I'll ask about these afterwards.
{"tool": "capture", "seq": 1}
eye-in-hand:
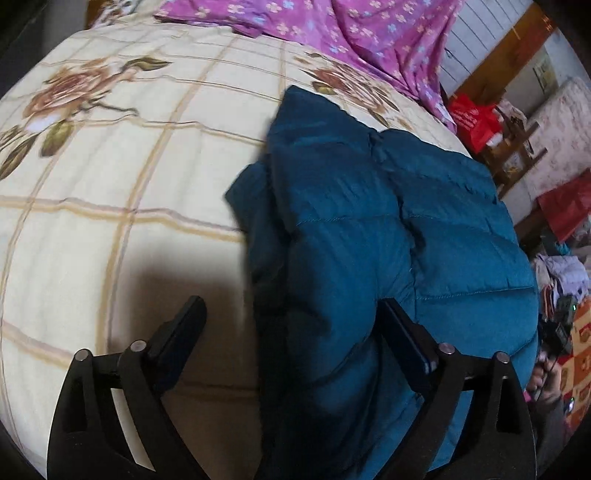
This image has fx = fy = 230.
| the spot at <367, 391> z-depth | 8 centimeters. |
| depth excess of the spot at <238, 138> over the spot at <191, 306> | 9 centimeters. |
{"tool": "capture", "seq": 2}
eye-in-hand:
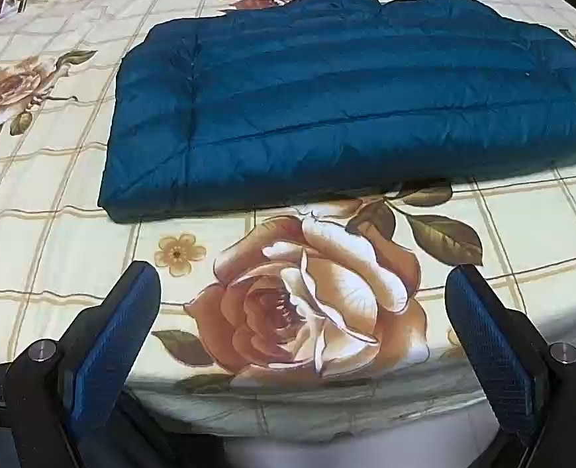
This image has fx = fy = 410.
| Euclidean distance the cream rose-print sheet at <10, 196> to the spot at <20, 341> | 19 centimeters. |
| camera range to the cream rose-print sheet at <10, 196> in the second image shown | 39 centimeters. |
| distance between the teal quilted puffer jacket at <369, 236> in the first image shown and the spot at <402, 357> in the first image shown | 7 centimeters. |
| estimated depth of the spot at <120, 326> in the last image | 9 centimeters. |
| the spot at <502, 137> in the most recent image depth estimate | 33 centimeters. |
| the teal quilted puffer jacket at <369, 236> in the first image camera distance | 12 centimeters. |
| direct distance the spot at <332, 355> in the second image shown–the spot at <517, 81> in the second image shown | 32 centimeters. |
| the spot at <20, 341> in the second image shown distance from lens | 29 centimeters. |
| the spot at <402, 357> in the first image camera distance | 8 centimeters. |
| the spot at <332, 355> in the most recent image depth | 29 centimeters. |
